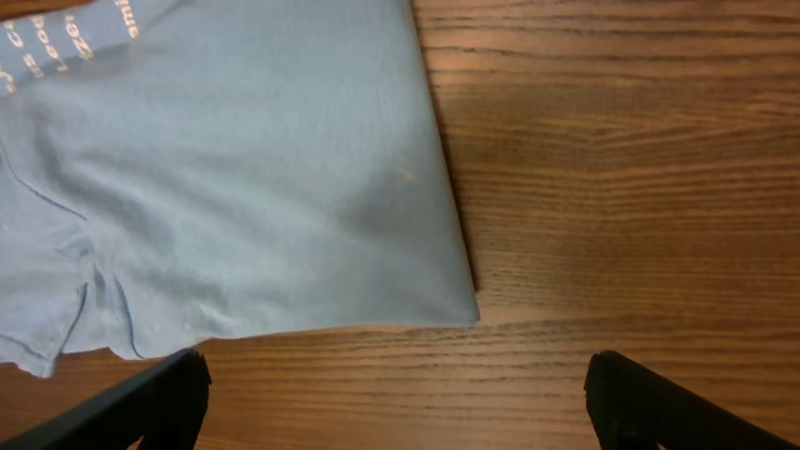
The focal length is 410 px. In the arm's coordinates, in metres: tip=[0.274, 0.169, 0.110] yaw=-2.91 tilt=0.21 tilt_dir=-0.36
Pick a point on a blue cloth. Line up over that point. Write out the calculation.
Blue cloth: pixel (229, 210)
Spot straight below the gripper: (437, 227)
Error right in the picture ≈ -0.103 m
Error up in the picture ≈ 0.006 m
Picture right, in the arm's axes = (cos(yaw), sin(yaw)) = (cos(-2.91), sin(-2.91)) = (-0.973, -0.230)
Picture up, in the arm's axes = (-sin(yaw), cos(yaw)) = (0.230, -0.973)
Move = error right * picture right + error up * picture up = -0.103 * (-0.973, -0.230) + 0.006 * (0.230, -0.973) = (0.102, 0.018) m
Goal = tip + move = (0.274, 0.169) + (0.102, 0.018) = (0.376, 0.187) m
Length of the move = sqrt(0.102^2 + 0.018^2) = 0.104 m
Lined up before the move (within 0.02 m)? 0.104 >= 0.02, so no
